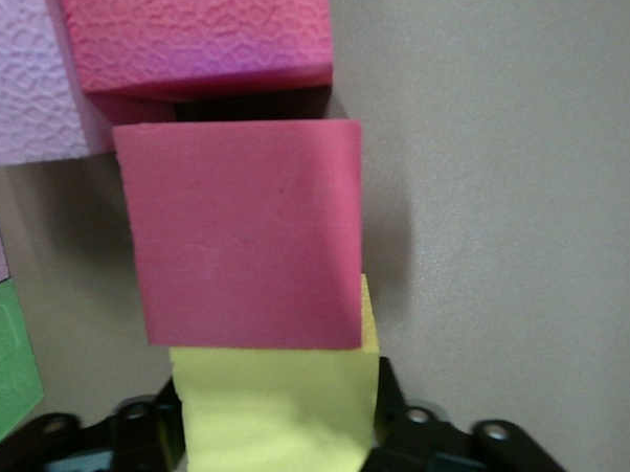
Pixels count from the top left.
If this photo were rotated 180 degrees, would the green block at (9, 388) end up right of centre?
yes

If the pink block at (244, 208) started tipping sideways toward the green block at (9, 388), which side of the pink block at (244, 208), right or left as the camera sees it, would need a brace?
left

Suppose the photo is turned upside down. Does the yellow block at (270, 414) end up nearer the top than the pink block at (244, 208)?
yes

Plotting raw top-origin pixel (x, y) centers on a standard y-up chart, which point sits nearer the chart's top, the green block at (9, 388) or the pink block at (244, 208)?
the green block

